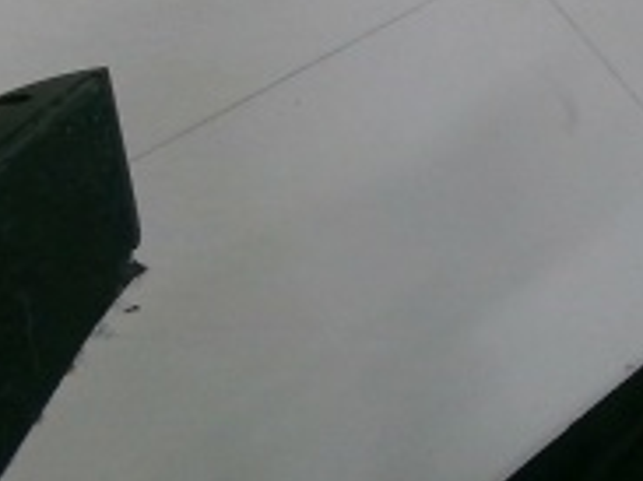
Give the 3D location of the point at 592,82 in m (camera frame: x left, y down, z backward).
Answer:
(-0.073, -0.042, -0.195)

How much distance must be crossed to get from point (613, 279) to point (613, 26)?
74mm

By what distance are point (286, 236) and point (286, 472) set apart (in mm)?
51

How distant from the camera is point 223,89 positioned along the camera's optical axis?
0.19 meters

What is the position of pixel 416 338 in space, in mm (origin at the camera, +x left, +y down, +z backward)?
(-22, 22, -173)

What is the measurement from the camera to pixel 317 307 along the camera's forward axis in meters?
0.17

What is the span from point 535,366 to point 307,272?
0.06m

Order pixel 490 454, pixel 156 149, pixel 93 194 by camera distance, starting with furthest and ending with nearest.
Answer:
pixel 156 149
pixel 490 454
pixel 93 194

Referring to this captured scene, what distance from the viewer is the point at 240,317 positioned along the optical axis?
0.573 feet

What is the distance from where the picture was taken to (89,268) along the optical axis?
0.294ft

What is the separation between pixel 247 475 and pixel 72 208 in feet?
0.31

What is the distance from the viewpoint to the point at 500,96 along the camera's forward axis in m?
0.19

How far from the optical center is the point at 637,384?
0.17 metres

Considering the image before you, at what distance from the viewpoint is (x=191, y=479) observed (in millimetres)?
164

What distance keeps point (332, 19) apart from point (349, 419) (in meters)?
0.10

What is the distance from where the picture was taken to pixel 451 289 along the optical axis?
0.18m

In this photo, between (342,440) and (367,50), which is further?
(367,50)

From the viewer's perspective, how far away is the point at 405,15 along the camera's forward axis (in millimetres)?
200

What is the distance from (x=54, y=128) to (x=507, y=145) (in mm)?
131

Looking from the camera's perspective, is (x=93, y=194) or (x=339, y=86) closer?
(x=93, y=194)

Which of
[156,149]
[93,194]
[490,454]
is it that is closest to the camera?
[93,194]

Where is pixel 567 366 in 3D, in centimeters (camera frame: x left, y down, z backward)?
(-5.7, 2.9, -17.2)

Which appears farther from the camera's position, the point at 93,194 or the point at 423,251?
the point at 423,251
